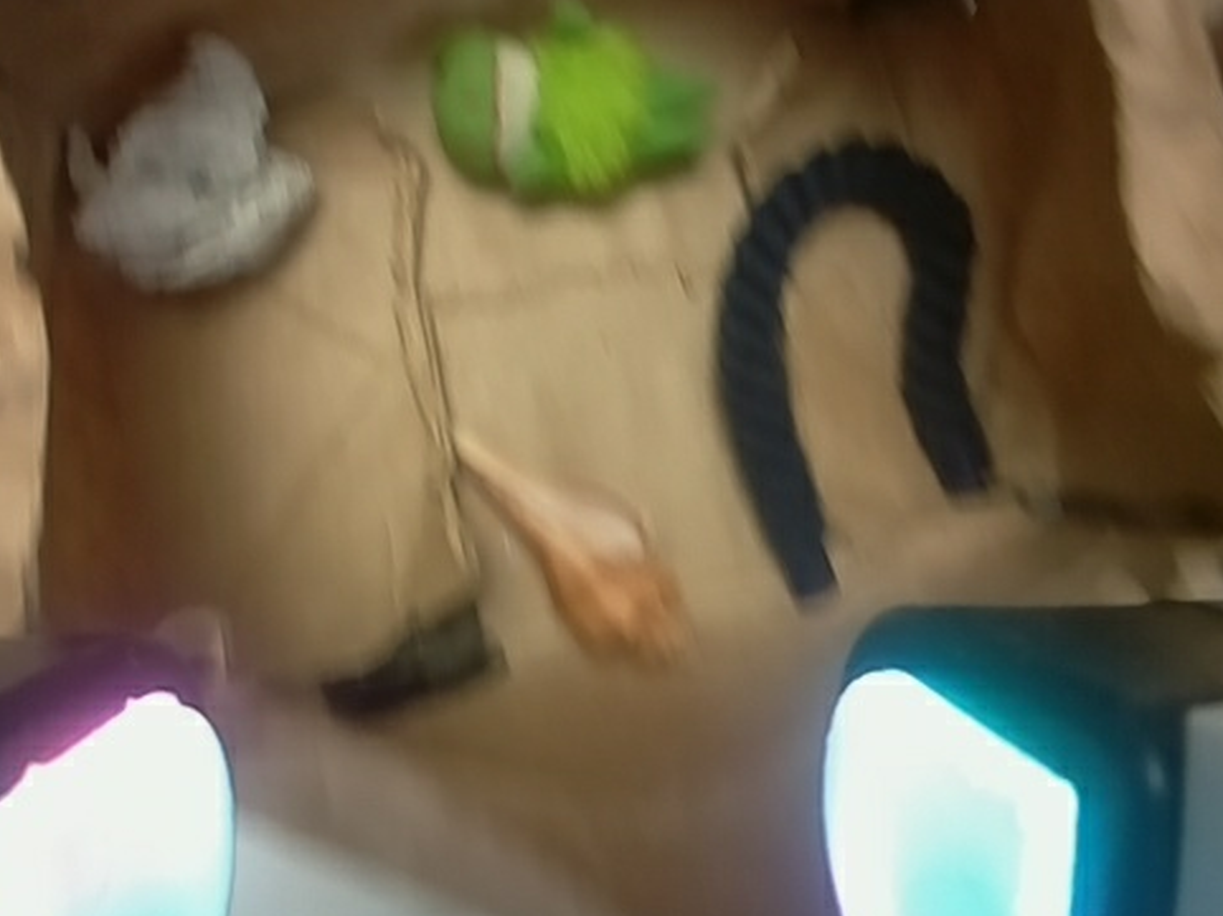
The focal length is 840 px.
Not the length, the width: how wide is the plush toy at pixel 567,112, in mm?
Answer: ~54mm
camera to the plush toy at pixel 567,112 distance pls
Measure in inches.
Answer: ~9.1in
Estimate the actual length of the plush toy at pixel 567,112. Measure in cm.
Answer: ~7.9cm
